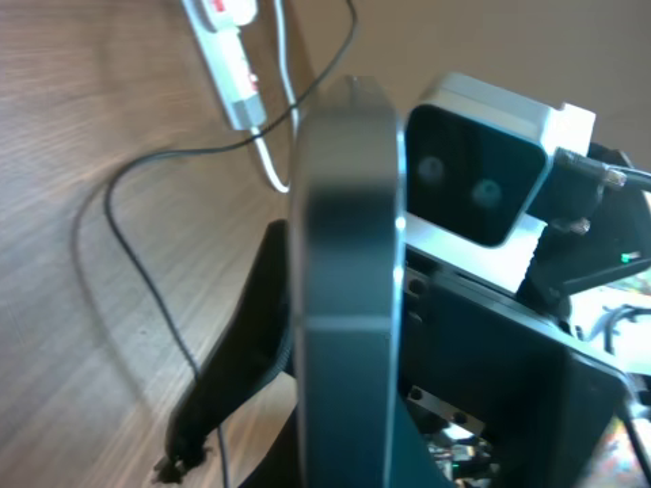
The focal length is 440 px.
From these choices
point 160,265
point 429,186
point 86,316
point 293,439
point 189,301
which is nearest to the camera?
point 293,439

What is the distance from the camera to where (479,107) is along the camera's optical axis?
0.397ft

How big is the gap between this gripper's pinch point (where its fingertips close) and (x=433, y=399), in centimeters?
7.5

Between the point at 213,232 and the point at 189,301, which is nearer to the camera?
the point at 189,301

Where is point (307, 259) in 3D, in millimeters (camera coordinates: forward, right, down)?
(51, -2, 2)

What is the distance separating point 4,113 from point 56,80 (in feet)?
0.157

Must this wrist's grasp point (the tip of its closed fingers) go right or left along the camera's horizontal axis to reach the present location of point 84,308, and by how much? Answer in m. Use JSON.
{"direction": "left", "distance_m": 0.146}

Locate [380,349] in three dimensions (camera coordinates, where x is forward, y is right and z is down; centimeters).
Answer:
(5.4, 0.7, 1.3)

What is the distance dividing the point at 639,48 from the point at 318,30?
0.553m

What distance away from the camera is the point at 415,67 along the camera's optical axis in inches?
30.74

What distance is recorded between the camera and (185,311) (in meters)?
0.350

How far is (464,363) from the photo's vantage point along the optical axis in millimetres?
147

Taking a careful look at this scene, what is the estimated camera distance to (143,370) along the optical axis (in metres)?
0.299

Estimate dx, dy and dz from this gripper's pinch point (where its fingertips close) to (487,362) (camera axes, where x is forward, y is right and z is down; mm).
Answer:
(49, 49, 6)

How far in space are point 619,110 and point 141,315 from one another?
2.760 ft

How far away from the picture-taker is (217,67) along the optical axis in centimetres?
46.1

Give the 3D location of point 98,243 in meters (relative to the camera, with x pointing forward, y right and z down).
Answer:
(0.285, -0.142, 0.000)

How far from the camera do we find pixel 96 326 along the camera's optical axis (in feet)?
0.891

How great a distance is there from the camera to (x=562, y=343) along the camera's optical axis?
0.432 feet

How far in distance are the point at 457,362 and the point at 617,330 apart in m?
0.207

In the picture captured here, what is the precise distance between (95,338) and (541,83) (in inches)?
31.10

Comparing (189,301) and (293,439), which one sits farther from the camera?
(189,301)

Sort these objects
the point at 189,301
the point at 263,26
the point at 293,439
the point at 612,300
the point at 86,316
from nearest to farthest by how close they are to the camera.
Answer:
the point at 293,439 < the point at 86,316 < the point at 612,300 < the point at 189,301 < the point at 263,26

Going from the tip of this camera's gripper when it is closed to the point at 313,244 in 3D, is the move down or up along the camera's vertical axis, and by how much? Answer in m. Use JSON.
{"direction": "up", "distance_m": 0.034}

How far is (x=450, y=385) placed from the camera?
0.498 feet

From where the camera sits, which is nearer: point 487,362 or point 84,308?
point 487,362

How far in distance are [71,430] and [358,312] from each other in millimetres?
254
